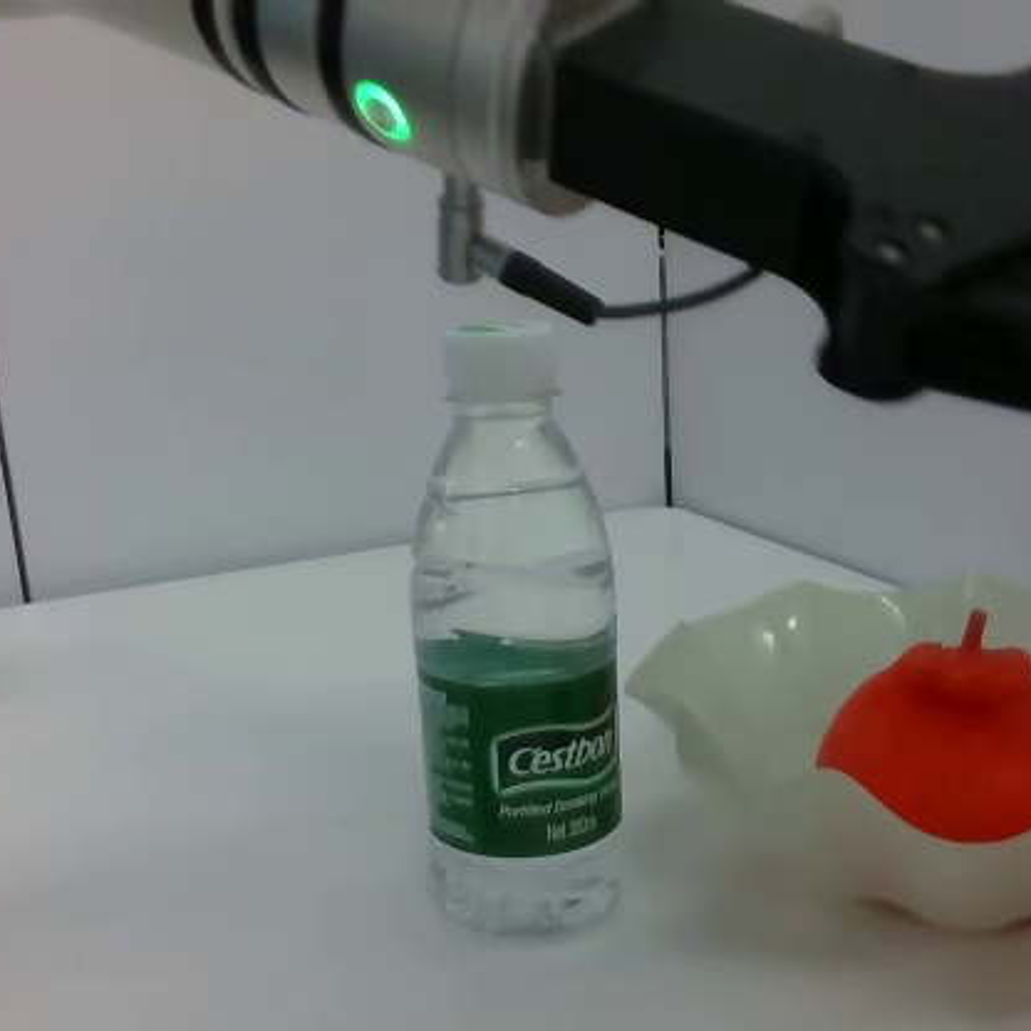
Physically, the bottle is about 0.176 m in length.
The span of the bottle from edge to edge is 0.058 m.
The orange appears at a camera distance of 0.440 m.
The distance from the camera to the fruit plate is 0.550 m.
The distance between the lens and the bottle is 0.417 m.
